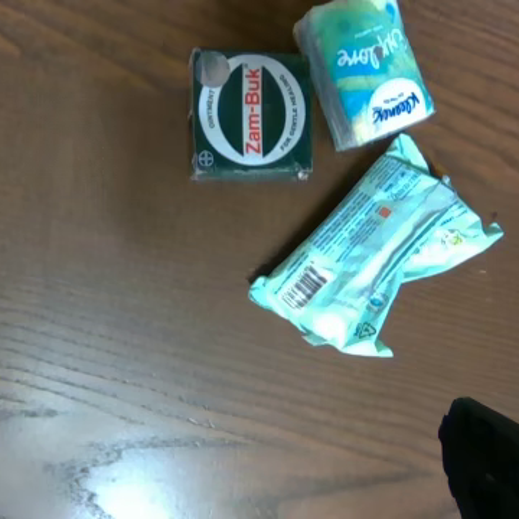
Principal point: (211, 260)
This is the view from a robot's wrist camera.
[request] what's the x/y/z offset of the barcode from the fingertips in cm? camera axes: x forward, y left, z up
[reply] (14.9, -5.1, 2.2)
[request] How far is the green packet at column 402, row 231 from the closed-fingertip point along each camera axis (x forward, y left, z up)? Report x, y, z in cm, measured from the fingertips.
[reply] (14.5, -9.8, 4.9)
